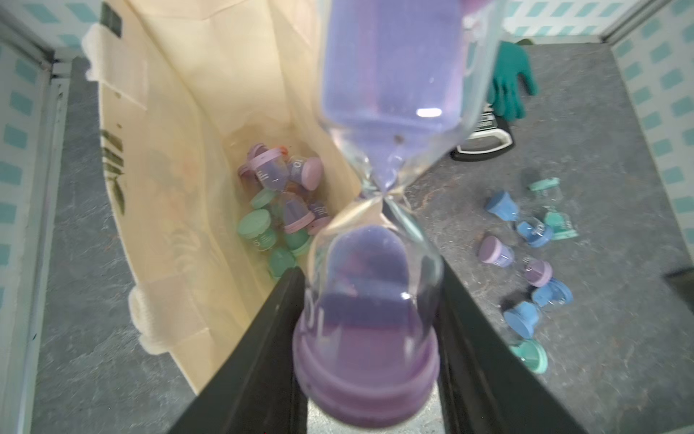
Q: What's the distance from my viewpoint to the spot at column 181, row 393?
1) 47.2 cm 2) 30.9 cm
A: 2
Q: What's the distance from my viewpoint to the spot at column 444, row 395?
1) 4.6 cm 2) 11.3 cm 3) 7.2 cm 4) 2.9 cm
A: 3
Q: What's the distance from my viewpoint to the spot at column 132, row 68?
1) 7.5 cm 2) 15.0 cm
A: 2
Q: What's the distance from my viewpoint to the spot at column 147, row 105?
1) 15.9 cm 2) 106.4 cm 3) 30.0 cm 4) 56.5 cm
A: 1
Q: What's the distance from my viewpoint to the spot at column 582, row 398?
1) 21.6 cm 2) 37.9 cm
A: 2
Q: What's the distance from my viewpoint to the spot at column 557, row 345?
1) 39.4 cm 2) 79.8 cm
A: 1
